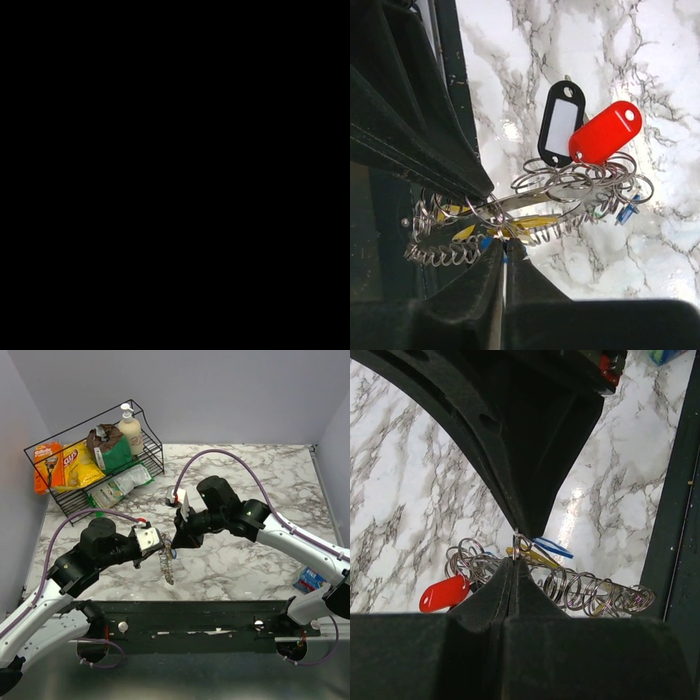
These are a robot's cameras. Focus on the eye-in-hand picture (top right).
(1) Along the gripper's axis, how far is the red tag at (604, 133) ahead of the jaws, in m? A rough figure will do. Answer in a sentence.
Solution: For the fingertips to be even with the red tag at (604, 133), the arm must advance 0.06 m.
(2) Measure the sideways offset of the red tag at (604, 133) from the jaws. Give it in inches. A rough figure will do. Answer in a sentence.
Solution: The arm's lateral step to align the jaws with the red tag at (604, 133) is 2 in to the right.
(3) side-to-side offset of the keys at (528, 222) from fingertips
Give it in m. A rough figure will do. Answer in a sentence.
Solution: Laterally, the keys at (528, 222) lies away from the gripper tips by 0.01 m to the right.
